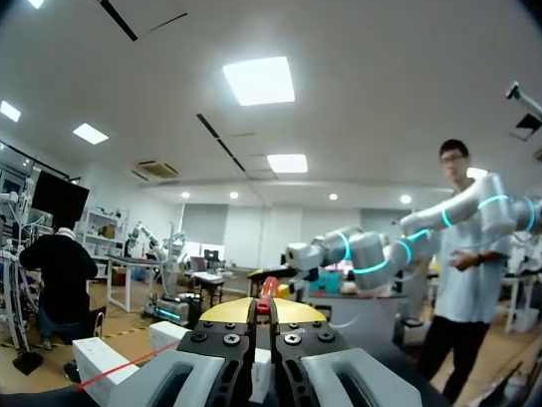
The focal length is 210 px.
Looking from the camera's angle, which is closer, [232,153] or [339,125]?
[339,125]

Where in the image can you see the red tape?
[269, 292]

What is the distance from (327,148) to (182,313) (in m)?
3.04

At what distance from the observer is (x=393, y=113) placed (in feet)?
6.50

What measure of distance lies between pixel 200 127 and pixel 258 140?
0.82 metres

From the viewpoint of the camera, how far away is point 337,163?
3388 mm

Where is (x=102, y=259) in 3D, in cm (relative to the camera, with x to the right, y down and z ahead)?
(-361.5, 118.4, 333.4)

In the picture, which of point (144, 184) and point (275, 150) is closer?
point (275, 150)

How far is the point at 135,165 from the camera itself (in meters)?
3.71

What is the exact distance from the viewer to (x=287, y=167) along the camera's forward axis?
3.58 metres

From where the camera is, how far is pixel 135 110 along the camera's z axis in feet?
6.91

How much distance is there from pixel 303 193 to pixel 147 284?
14.146ft

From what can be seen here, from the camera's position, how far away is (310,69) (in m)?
1.61

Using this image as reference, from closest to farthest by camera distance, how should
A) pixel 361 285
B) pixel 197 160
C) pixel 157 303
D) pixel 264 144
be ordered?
pixel 361 285
pixel 157 303
pixel 264 144
pixel 197 160

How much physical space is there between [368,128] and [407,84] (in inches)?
34.78

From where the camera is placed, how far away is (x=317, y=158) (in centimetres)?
328.5

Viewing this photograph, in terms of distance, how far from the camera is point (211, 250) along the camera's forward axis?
536.9 centimetres

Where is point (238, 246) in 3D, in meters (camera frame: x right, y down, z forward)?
(-0.845, 1.134, 5.401)
